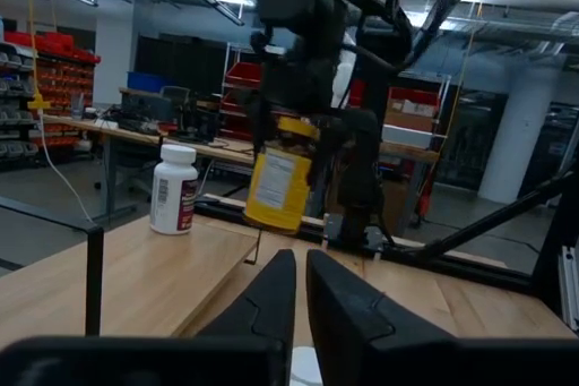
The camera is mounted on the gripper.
Q1. Teleop check — nudging the hand 20 cm forward, would it still be short of the yellow cap at pixel (x=293, y=125)?
A1. yes

